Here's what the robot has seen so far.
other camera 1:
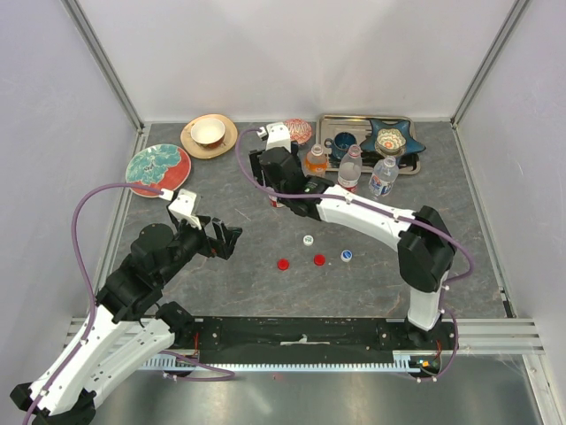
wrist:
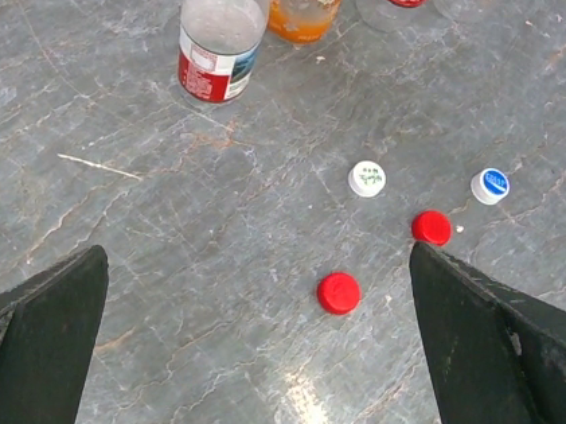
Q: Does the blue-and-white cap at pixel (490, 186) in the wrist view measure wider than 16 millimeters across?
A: yes
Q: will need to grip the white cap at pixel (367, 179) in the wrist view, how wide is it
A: 32 millimeters
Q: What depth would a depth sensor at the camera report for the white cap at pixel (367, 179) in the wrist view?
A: 449 millimeters
